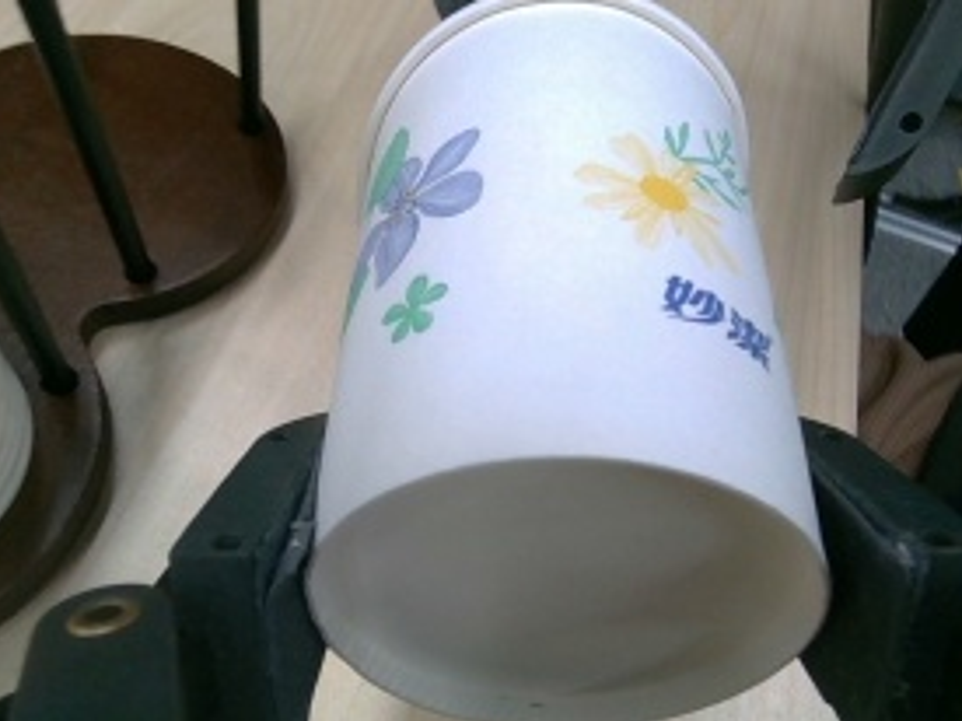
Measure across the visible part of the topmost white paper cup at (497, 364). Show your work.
Physical size ≈ 4.3 cm
Opposite edges: (341, 364), (785, 364)
Apparent size = 785 − 341 = 444 px
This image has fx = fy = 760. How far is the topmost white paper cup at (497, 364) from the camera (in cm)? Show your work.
Distance from the camera = focal length × physical size / apparent size = 760 × 4.3 / 444 = 7.4 cm
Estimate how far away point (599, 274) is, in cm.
6.6
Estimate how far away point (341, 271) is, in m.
0.231
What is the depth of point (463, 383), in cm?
6.3
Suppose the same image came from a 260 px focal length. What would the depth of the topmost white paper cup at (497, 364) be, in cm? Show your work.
Distance from the camera = focal length × physical size / apparent size = 260 × 4.3 / 444 = 2.5 cm
